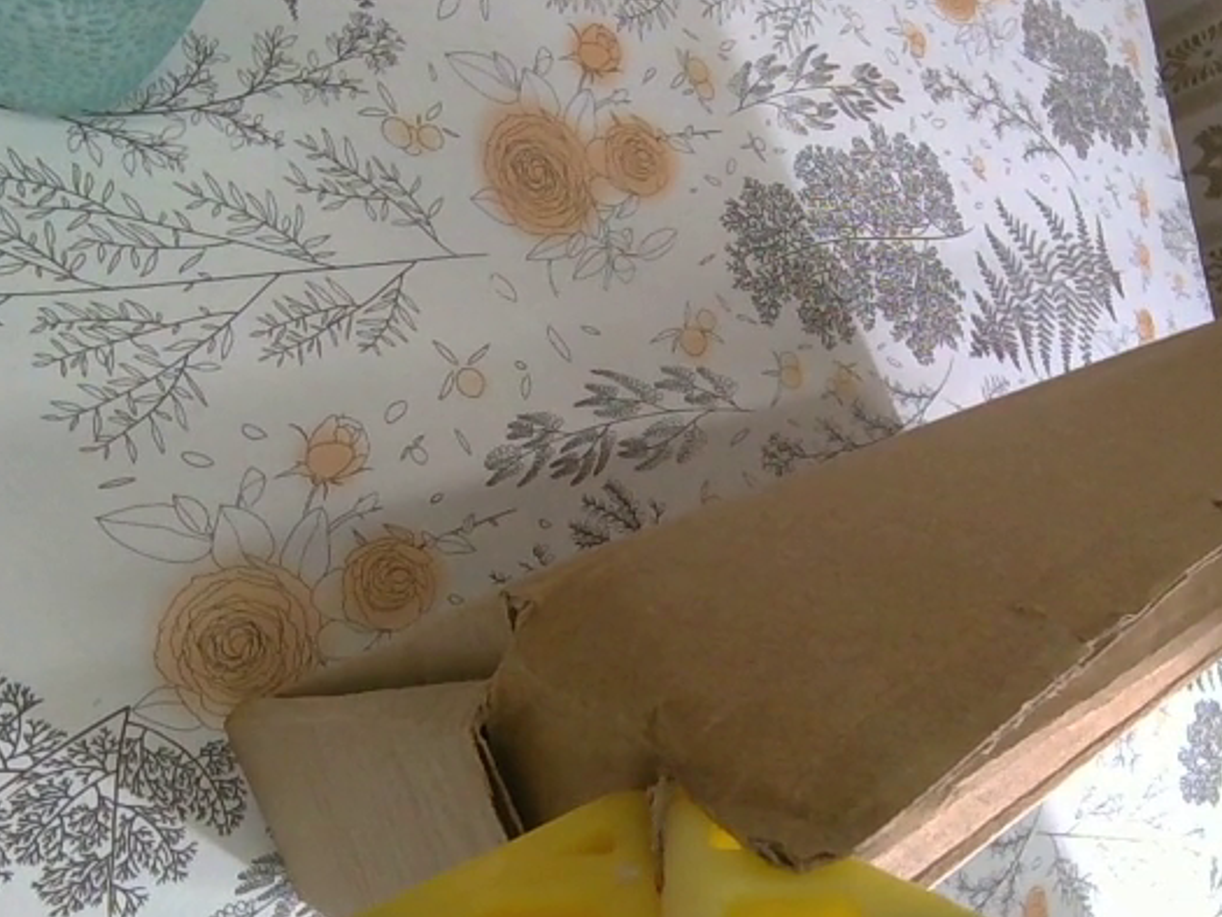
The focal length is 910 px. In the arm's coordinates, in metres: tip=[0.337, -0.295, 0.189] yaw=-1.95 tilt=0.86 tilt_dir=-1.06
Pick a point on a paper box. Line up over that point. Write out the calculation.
Paper box: pixel (874, 652)
Spot straight below the gripper: (501, 800)
Error right in the image ≈ 0.024 m
Error up in the image ≈ 0.019 m
Image right, in the arm's axes = (cos(yaw), sin(yaw)) = (cos(-1.95), sin(-1.95)) = (-0.370, -0.929)
Image up, in the arm's axes = (-sin(yaw), cos(yaw)) = (0.929, -0.370)
Move = error right × image right + error up × image up = 0.024 × (-0.370, -0.929) + 0.019 × (0.929, -0.370) = (0.009, -0.029) m
New position = tip + move = (0.337, -0.295) + (0.009, -0.029) = (0.346, -0.324) m
Distance to move = √(0.009² + (-0.029)²) = 0.030 m
Already lined up (within 0.02 m)? 0.030 ≥ 0.02, so no
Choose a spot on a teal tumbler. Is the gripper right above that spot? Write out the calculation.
Teal tumbler: pixel (57, 31)
Spot straight below the gripper: (501, 800)
Error right in the image ≈ -0.059 m
Error up in the image ≈ 0.141 m
Image right, in the arm's axes = (cos(yaw), sin(yaw)) = (cos(-1.95), sin(-1.95)) = (-0.370, -0.929)
Image up, in the arm's axes = (-sin(yaw), cos(yaw)) = (0.929, -0.370)
Move = error right × image right + error up × image up = -0.059 × (-0.370, -0.929) + 0.141 × (0.929, -0.370) = (0.153, 0.003) m
New position = tip + move = (0.337, -0.295) + (0.153, 0.003) = (0.490, -0.292) m
Distance to move = √(0.153² + 0.003²) = 0.153 m
Lined up (within 0.02 m)? 0.153 ≥ 0.02, so no
